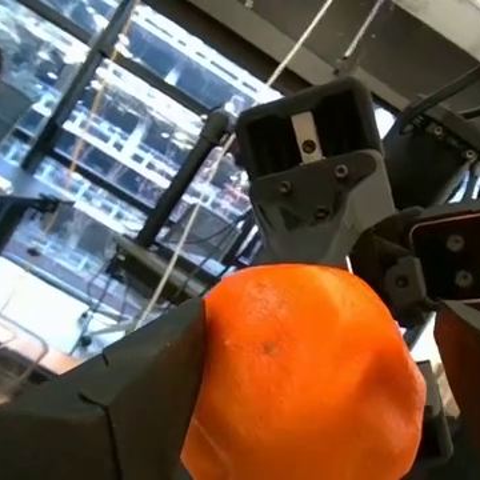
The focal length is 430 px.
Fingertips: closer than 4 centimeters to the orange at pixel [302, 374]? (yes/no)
Yes

